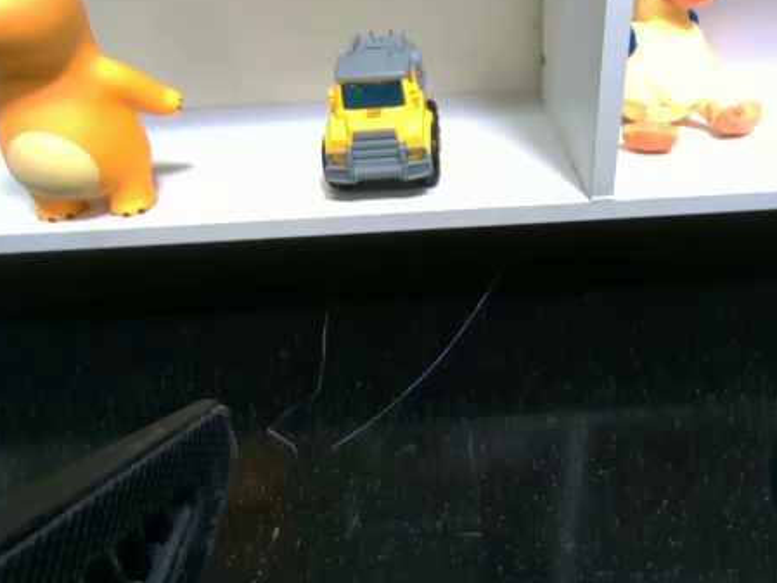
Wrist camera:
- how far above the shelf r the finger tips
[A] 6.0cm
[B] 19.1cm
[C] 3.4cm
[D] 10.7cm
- A
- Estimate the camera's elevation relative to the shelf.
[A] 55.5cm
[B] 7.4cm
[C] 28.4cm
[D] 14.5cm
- D
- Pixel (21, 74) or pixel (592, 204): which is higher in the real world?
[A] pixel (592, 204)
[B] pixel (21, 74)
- B
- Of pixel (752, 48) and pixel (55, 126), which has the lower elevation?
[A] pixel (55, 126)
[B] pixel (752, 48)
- B
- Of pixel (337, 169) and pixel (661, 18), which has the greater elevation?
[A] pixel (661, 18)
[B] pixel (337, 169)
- A
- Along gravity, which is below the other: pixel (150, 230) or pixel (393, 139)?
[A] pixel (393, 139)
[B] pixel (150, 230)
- B
